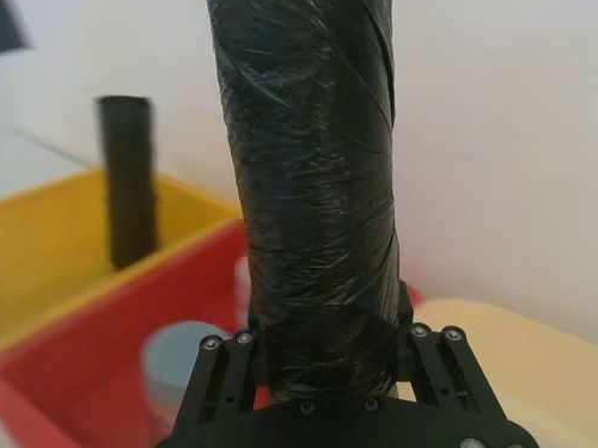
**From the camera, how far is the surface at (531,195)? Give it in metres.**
about 0.341 metres

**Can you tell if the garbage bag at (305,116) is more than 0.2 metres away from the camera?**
no

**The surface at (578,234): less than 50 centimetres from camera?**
yes

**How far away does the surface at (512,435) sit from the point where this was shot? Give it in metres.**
about 0.106 metres

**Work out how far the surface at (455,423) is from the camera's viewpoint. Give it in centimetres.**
about 10.9 centimetres

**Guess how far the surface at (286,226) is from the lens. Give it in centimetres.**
about 12.0 centimetres

